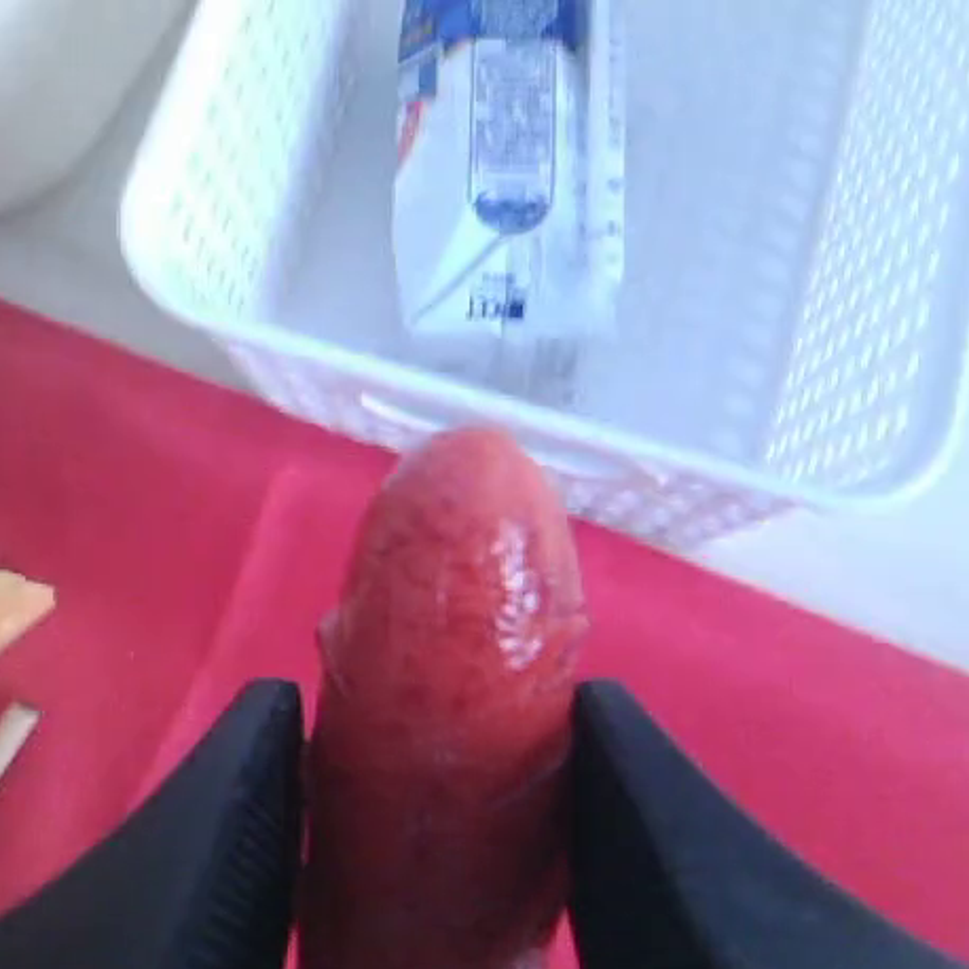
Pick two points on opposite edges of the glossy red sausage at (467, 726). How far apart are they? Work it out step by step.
Real span ≈ 2.4 cm
Opposite edges: (318, 716), (567, 734)
Span in the image = √((567 - 318)² + (734 - 716)²) = 250 px
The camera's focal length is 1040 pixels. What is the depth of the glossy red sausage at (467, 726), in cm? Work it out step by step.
Distance = focal length · real span / span in the image = 1040 · 2.4 / 250 = 10.0 cm
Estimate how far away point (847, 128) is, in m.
0.28
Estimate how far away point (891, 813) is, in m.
0.23
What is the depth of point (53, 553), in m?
0.25
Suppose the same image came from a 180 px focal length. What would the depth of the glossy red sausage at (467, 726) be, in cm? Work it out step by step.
Distance = focal length · real span / span in the image = 180 · 2.4 / 250 = 1.7 cm
